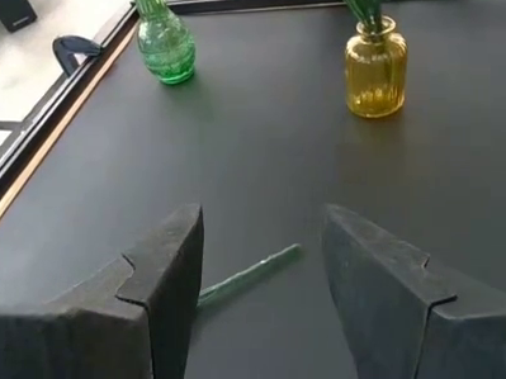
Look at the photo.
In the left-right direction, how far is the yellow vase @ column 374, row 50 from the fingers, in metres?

right: 0.132 metres

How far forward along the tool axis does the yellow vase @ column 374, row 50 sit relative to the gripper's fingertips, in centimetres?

32.0 centimetres

